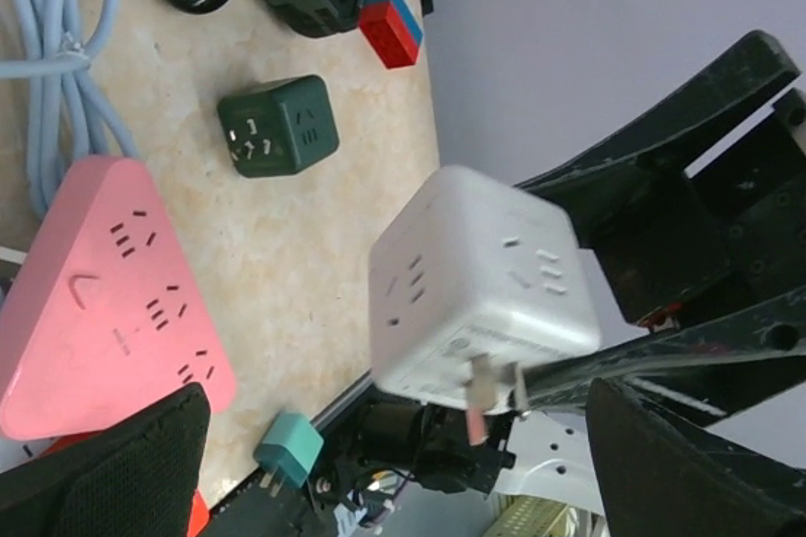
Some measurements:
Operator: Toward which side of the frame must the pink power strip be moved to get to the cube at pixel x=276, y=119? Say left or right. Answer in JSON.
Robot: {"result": "right"}
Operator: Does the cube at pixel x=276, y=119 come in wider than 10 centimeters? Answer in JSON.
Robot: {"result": false}
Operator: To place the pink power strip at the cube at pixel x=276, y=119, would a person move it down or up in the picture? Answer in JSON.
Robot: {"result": "up"}
